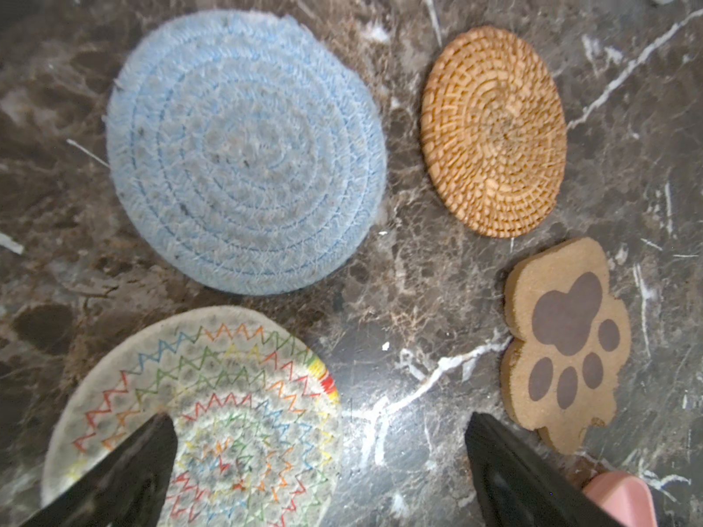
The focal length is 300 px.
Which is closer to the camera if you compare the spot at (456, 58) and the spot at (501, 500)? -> The spot at (501, 500).
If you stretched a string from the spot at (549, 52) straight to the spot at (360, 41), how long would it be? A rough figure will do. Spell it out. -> Five inches.
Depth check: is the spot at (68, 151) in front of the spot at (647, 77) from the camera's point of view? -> Yes.
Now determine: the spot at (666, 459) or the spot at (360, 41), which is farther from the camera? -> The spot at (666, 459).
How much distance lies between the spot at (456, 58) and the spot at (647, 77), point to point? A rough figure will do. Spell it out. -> Seven inches.
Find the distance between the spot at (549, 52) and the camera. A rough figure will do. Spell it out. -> Eight inches.
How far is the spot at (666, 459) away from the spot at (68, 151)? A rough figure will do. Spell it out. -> Seventeen inches.
